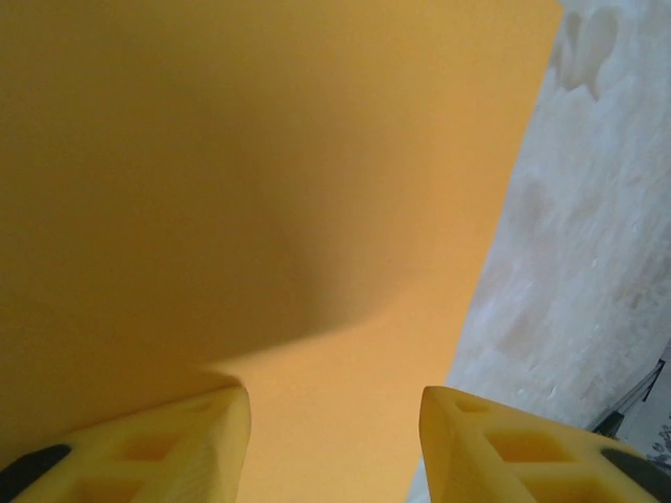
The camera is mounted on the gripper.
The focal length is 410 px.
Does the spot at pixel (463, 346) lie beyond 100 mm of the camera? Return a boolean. true
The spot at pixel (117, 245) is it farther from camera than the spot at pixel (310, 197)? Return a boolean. false
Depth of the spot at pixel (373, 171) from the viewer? 94 mm
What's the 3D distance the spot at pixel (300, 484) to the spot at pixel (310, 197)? 87 mm
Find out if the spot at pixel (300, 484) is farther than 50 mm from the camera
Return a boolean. true
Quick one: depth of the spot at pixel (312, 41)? 73 mm
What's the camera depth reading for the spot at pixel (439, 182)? 110 mm
